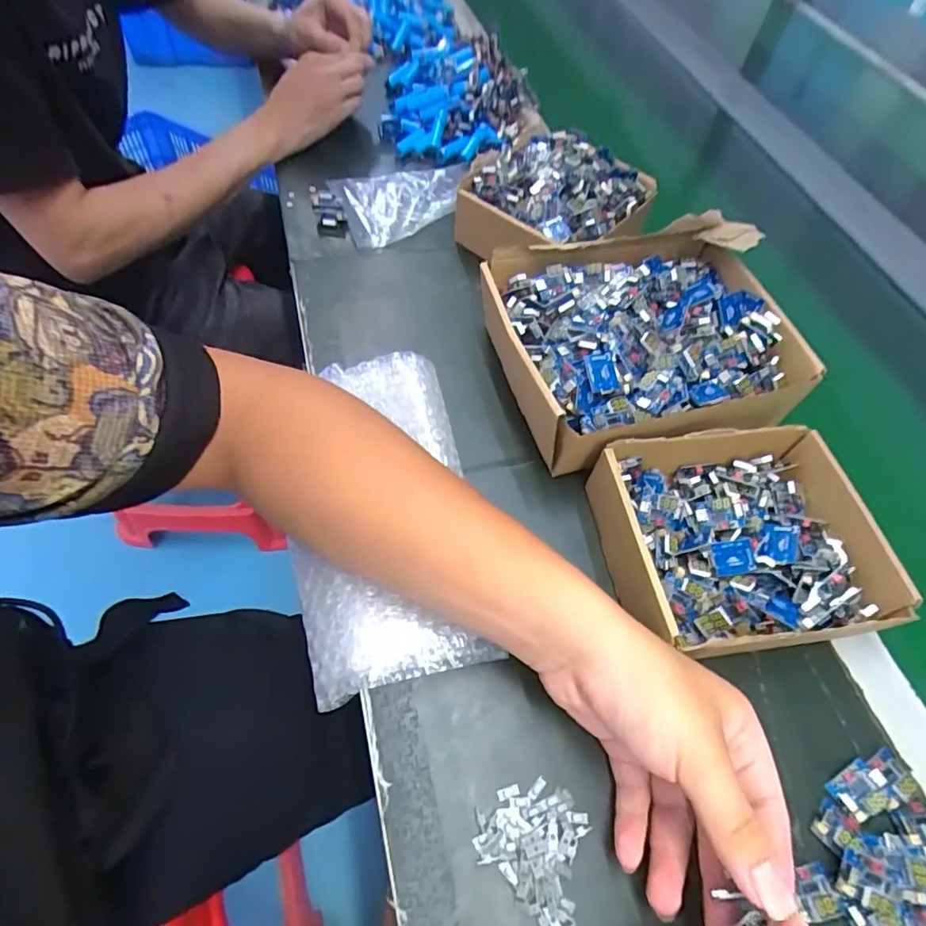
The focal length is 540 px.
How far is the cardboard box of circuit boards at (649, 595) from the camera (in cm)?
37.0
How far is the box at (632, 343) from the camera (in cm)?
44.1
